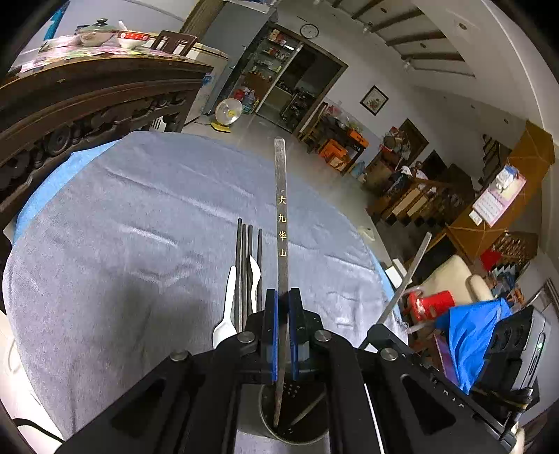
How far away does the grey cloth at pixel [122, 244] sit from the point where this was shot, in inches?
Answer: 9.4
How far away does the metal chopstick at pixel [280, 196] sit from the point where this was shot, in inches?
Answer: 4.6
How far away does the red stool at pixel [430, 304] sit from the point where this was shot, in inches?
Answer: 56.0
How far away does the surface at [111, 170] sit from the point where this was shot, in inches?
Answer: 11.7
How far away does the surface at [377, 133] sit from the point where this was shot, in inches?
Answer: 159.7
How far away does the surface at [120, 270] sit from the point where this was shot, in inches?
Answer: 8.5
